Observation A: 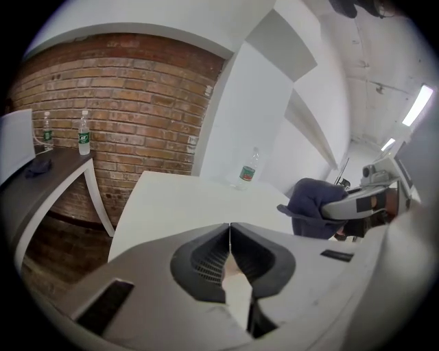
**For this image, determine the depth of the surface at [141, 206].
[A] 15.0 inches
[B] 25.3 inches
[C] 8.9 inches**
[C]

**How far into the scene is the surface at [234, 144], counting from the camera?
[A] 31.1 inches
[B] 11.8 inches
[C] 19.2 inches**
[C]

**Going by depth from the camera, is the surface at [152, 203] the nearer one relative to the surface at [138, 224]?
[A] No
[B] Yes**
[A]

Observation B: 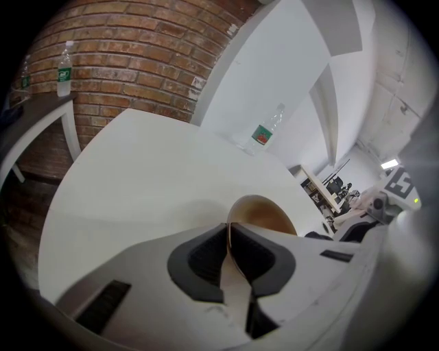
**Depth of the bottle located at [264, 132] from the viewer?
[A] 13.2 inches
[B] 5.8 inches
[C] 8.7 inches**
[A]

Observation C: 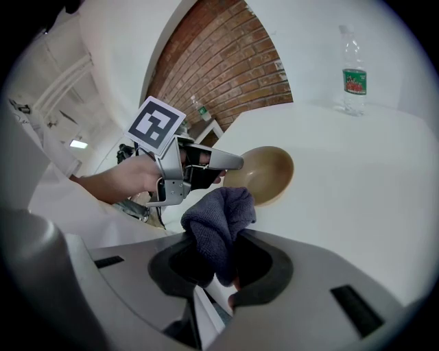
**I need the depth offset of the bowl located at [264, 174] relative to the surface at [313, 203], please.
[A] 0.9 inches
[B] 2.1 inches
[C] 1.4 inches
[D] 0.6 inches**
[B]

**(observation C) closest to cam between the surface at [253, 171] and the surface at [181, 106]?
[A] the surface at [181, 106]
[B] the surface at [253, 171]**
[B]

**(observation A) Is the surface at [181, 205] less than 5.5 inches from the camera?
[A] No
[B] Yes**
[A]

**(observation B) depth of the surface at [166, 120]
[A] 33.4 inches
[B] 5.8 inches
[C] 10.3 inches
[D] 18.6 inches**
[C]

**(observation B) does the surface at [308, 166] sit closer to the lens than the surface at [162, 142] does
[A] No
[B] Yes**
[A]

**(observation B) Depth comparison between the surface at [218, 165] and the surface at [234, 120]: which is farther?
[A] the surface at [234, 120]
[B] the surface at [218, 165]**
[A]

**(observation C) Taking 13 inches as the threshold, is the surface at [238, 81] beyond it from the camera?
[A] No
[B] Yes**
[B]

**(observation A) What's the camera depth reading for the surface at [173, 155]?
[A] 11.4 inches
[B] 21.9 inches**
[B]

